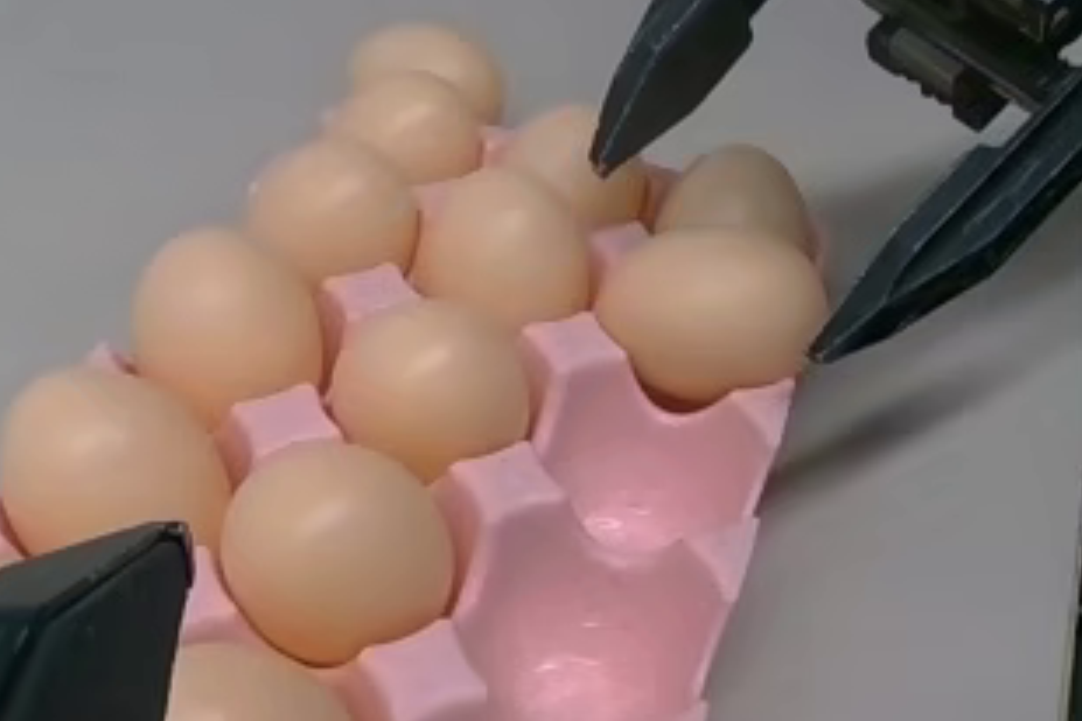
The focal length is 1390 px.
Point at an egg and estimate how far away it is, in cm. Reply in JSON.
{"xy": [341, 544], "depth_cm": 22.5}
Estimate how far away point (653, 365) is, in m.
0.283
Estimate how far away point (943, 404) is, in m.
0.336
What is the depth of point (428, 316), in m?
0.263
